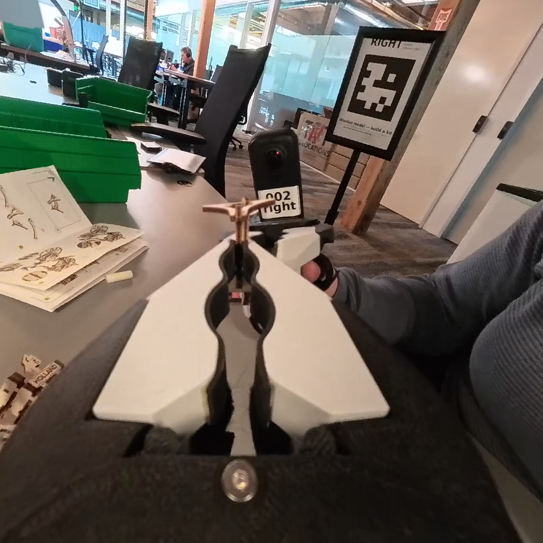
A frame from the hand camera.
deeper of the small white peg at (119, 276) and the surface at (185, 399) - the small white peg at (119, 276)
